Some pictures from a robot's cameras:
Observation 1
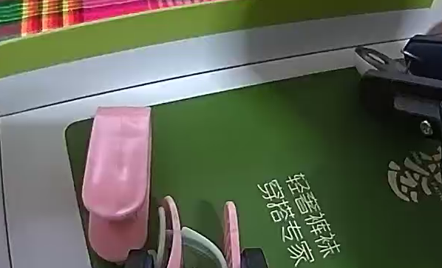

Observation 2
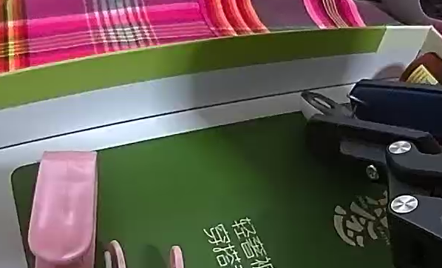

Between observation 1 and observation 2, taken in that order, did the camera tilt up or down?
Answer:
Up.
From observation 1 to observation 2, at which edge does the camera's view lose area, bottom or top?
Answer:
Bottom.
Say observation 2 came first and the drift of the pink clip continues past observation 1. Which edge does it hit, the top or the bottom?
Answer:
The top.
